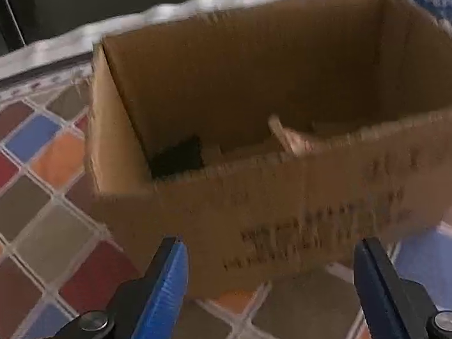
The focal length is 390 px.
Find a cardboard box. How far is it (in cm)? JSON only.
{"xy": [355, 56], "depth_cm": 33.3}
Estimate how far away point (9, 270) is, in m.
0.299
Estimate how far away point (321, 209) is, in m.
0.220
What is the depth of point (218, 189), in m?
0.180
